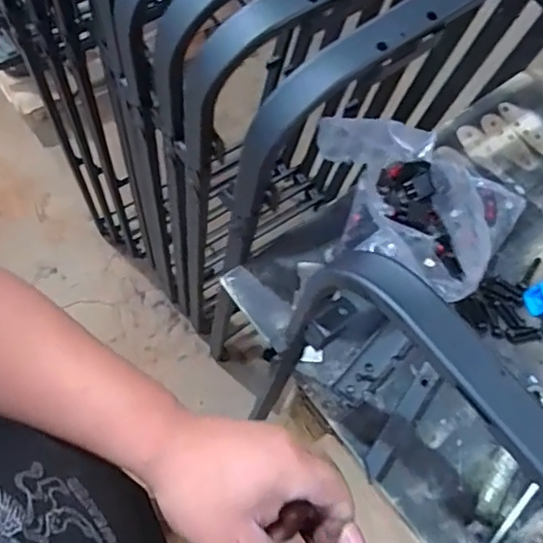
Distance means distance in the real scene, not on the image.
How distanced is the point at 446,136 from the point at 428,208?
0.134 metres

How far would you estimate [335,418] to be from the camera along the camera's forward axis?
63.8cm

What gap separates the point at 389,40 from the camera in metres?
0.433

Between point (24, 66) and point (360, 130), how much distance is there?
3.800 ft

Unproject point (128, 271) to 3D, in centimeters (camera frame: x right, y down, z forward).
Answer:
(-37.6, 0.1, 151.7)

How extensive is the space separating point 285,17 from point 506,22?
49.2 centimetres

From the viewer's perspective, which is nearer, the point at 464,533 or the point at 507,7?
the point at 464,533

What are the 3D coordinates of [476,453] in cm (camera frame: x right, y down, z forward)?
(21.6, 19.2, 63.8)

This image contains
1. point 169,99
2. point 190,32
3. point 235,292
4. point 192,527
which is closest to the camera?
point 192,527

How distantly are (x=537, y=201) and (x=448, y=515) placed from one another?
1.302 feet

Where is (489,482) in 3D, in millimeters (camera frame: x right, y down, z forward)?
(219, 212, 609)

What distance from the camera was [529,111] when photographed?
2.644ft

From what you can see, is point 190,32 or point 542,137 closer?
point 190,32

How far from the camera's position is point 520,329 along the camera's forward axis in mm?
683

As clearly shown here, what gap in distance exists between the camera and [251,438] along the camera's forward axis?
379 millimetres

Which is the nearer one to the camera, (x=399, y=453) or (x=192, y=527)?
(x=192, y=527)

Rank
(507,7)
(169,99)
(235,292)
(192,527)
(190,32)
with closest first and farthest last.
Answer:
1. (192,527)
2. (190,32)
3. (169,99)
4. (235,292)
5. (507,7)

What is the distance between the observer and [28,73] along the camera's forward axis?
1495 millimetres

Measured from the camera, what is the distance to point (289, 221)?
2.650 feet

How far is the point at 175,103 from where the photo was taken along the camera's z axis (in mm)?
564

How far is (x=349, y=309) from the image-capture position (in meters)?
0.474

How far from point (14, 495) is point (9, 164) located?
4.653 ft
